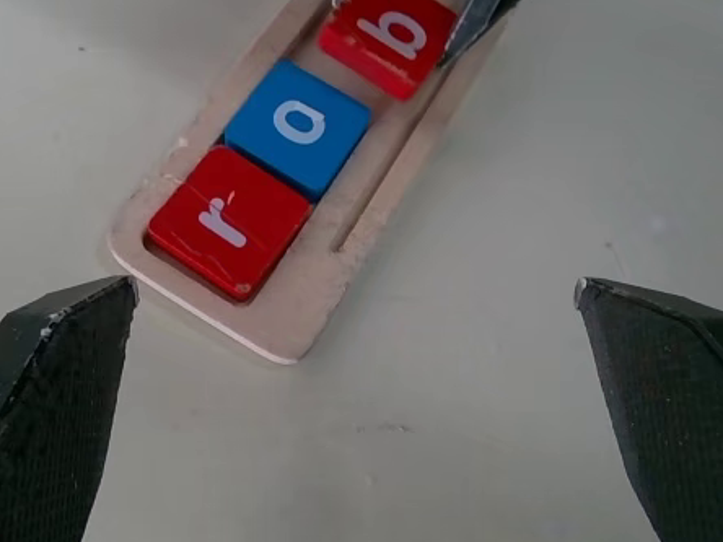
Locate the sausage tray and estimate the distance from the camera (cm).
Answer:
Not found.
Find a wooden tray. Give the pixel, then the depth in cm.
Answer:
(316, 300), 15.9 centimetres
